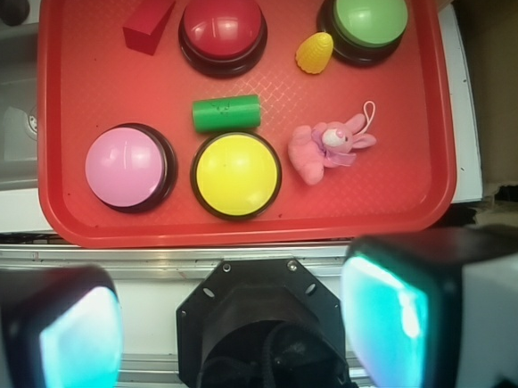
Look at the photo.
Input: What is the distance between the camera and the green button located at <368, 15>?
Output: Roughly 26.8 centimetres from the viewpoint.
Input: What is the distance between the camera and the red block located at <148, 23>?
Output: Roughly 28.6 centimetres from the viewpoint.
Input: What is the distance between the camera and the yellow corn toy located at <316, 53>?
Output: Roughly 27.4 centimetres from the viewpoint.
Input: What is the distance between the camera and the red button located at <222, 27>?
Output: Roughly 26.9 centimetres from the viewpoint.
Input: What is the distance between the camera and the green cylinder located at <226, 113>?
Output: Roughly 27.7 centimetres from the viewpoint.
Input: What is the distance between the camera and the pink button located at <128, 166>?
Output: Roughly 26.7 centimetres from the viewpoint.
